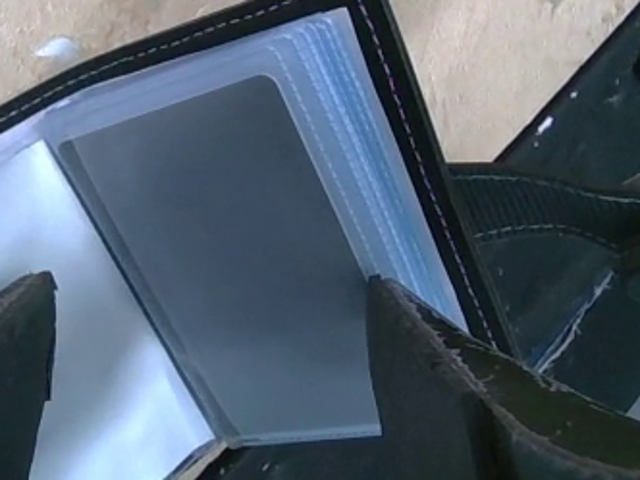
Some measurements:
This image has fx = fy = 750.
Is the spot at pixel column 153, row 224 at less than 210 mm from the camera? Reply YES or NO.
YES
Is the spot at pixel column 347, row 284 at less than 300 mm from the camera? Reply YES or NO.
YES
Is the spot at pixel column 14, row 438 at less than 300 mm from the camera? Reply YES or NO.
YES
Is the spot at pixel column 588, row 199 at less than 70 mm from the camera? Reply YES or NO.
NO
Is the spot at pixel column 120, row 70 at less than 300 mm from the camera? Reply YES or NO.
YES
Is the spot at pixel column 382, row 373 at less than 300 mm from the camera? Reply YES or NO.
YES
